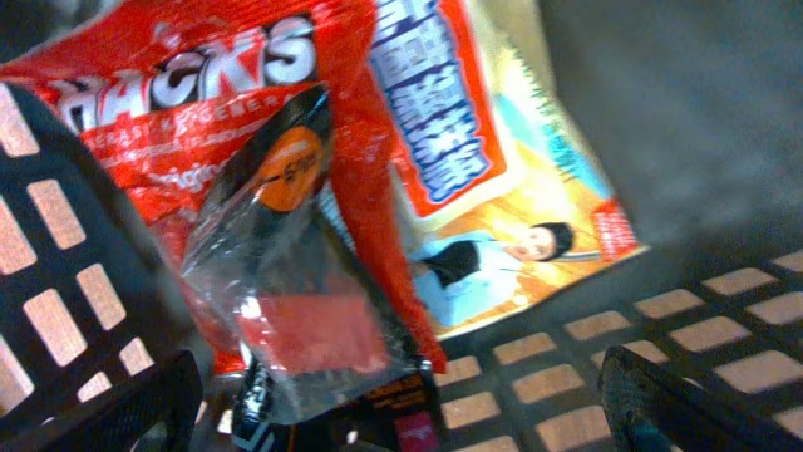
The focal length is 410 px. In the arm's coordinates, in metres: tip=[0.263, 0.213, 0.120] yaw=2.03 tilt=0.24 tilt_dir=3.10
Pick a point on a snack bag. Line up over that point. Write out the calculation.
Snack bag: pixel (515, 226)
Going straight down, the gripper lands at: (385, 298)
Gap right in the picture ≈ 0.054 m
Gap up in the picture ≈ 0.017 m
Picture right, in the arm's axes = (cos(yaw), sin(yaw)) = (cos(2.03), sin(2.03)) = (-0.443, 0.896)
Picture up, in the arm's axes = (-sin(yaw), cos(yaw)) = (-0.896, -0.443)
Move = gap right · picture right + gap up · picture up = 0.054 · (-0.443, 0.896) + 0.017 · (-0.896, -0.443) = (-0.039, 0.041) m
Target = tip + move = (0.263, 0.213) + (-0.039, 0.041) = (0.224, 0.254) m
Length of the move = √((-0.039)² + 0.041²) = 0.057 m
Already lined up (within 0.02 m)? 0.057 ≥ 0.02, so no
